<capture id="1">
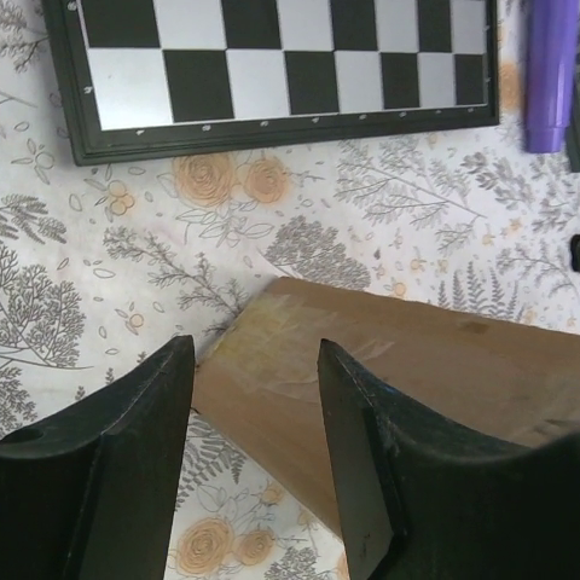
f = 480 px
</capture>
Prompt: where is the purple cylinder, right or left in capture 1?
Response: right

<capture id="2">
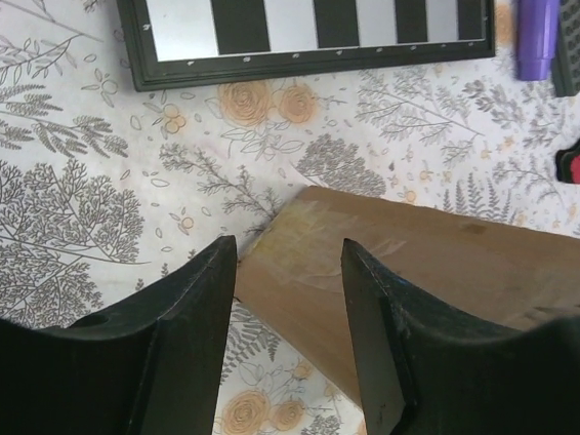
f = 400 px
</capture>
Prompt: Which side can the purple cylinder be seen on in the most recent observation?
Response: right

